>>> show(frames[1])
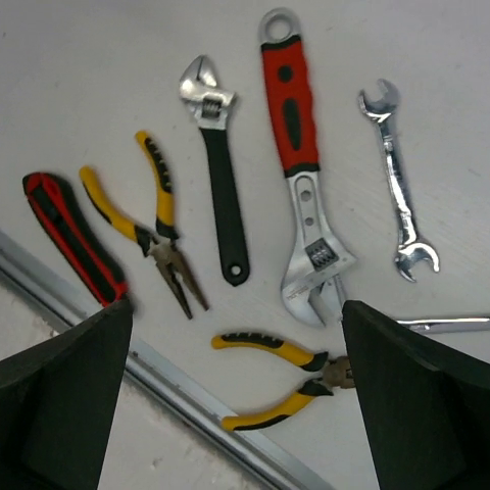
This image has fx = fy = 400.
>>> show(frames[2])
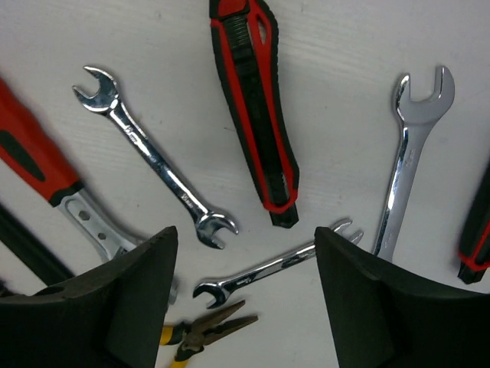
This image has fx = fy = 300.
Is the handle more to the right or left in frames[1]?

Left

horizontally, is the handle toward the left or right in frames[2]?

Left

